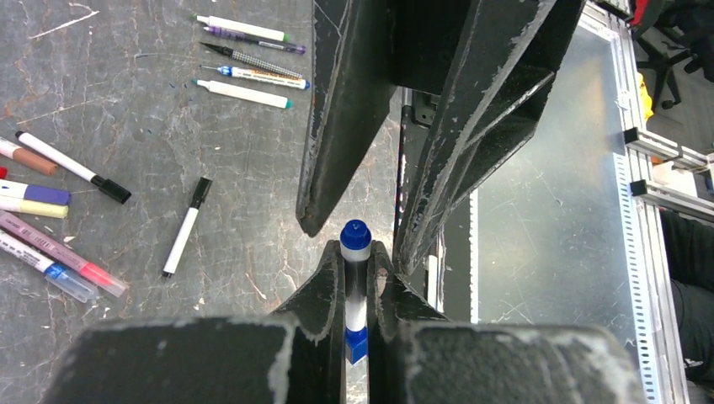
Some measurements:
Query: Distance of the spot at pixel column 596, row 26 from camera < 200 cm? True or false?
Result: true
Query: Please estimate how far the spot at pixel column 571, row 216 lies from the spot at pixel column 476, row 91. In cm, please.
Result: roughly 61.2 cm
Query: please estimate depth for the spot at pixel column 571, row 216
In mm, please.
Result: roughly 609 mm
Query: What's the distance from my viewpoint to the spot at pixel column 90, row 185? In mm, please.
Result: roughly 342 mm
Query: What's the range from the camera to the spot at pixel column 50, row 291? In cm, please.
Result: roughly 31.2 cm
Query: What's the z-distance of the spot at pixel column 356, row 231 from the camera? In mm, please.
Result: roughly 127 mm
